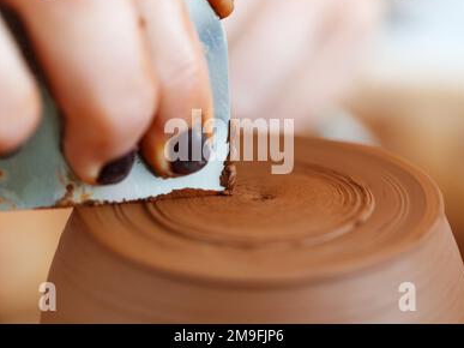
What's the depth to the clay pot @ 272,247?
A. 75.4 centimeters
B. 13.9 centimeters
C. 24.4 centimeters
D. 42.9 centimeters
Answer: C
